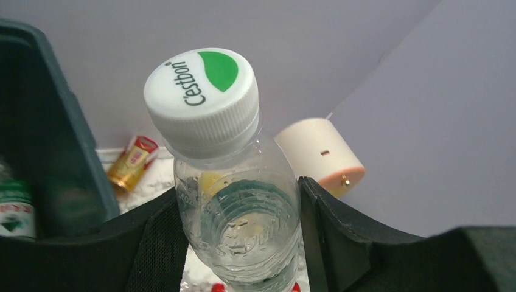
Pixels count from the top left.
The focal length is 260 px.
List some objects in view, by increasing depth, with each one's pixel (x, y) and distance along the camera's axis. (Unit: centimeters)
dark green plastic bin: [47, 140], 31.3 cm
red and gold can: [140, 153], 58.0 cm

